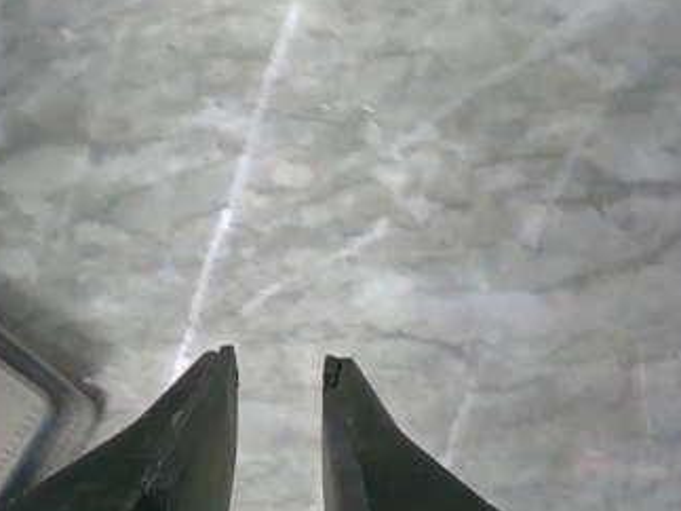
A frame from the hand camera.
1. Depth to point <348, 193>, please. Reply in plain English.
I'd say 23.1 cm.
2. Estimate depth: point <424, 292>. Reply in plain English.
I'd estimate 23.4 cm.
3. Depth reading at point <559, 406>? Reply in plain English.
Its depth is about 23.5 cm.
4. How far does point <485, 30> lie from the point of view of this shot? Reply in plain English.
Around 21.6 cm.
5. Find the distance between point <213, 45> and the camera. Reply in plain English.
About 22.7 cm from the camera.
